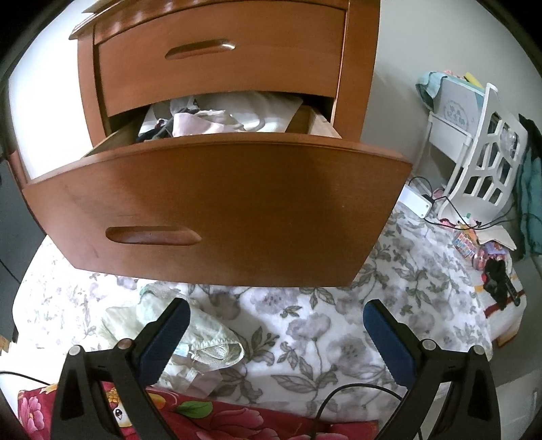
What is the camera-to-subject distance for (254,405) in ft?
0.69

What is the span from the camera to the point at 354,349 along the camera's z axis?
267 mm

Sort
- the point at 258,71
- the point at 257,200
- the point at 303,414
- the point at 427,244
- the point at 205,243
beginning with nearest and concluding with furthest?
the point at 257,200
the point at 205,243
the point at 303,414
the point at 258,71
the point at 427,244

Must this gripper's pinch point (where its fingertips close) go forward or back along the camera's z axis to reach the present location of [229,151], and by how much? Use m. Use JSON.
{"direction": "back", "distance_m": 0.026}

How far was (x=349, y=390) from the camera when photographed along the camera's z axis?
0.720 feet

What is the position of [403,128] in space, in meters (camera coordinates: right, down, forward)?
(0.460, -0.393, 0.561)

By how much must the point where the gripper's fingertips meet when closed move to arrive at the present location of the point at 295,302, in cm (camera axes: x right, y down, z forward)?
(3.2, 6.5, 19.2)

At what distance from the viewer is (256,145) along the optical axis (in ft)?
0.33

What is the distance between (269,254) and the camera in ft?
0.55

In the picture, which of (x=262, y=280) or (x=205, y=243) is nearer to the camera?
(x=205, y=243)

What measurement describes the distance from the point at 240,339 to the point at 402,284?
0.31 m

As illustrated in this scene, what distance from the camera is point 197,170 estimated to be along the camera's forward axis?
11.0 centimetres

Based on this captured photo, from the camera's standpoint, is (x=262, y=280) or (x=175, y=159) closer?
(x=175, y=159)

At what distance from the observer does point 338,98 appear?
0.23 meters

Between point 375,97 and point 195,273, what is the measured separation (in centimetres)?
70.2

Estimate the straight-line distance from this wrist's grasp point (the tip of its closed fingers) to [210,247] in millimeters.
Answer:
67

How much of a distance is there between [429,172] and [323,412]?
36.55 inches

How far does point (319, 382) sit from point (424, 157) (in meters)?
0.85

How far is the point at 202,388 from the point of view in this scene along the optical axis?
0.623 ft

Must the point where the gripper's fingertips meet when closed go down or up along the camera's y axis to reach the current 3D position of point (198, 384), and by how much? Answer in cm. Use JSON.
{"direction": "down", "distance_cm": 13.6}

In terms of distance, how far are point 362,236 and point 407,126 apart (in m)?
0.70

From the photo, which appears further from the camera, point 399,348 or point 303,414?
point 303,414

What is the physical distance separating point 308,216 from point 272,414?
0.21m

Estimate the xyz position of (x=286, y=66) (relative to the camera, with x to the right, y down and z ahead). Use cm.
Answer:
(1.5, -22.7, 20.5)

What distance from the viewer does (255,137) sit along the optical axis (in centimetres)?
10.2

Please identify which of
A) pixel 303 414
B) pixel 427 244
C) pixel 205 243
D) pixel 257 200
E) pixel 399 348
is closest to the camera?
pixel 399 348

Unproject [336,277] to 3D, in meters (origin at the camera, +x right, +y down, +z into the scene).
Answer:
(0.059, 0.037, 0.193)
